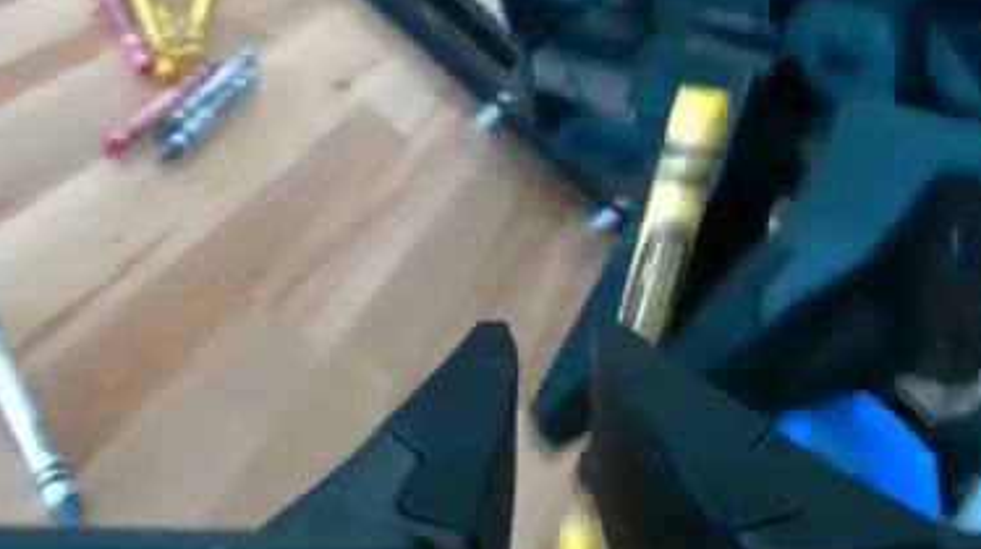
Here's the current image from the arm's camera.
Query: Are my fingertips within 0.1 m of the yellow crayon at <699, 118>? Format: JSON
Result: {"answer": true}
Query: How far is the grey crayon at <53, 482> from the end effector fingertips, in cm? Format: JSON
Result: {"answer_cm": 24.5}
